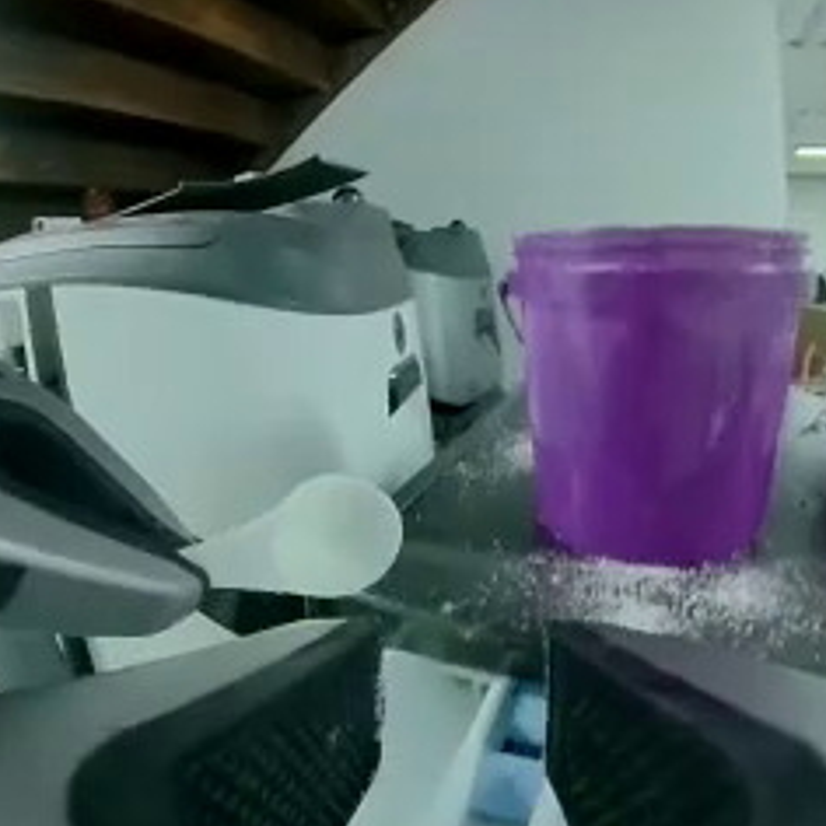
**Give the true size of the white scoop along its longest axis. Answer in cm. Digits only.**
6.2

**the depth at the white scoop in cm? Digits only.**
17.5

